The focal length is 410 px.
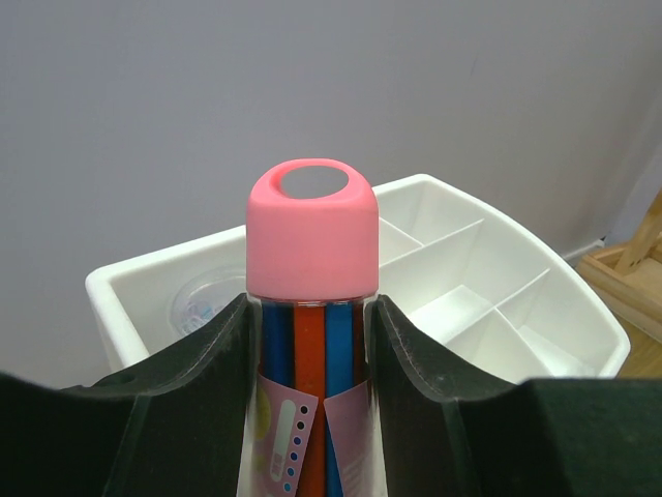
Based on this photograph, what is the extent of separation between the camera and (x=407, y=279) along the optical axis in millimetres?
234

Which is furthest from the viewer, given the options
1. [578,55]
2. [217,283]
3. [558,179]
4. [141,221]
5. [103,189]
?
[558,179]

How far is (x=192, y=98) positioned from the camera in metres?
0.277

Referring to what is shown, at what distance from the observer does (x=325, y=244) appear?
0.387 ft

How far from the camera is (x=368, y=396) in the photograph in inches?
4.96

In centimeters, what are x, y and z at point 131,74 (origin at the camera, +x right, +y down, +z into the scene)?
(-12.6, -11.2, 25.0)

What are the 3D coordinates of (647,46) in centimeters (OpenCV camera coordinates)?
(41.7, -27.6, 53.5)

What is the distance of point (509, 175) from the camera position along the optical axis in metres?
0.524

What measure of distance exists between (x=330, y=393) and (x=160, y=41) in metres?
0.242

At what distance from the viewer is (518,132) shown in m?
0.487

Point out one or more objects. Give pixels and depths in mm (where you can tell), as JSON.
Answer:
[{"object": "tube", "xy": [308, 311], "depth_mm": 118}, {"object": "small clear round box", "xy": [201, 301]}]

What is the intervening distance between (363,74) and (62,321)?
31.2 cm

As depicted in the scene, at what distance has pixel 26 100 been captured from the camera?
0.230 metres

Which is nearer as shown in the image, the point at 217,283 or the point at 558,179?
the point at 217,283

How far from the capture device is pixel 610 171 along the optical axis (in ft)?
2.230

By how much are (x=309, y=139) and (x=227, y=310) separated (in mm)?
244

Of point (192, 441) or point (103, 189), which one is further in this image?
point (103, 189)

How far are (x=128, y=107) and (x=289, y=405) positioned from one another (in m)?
0.232
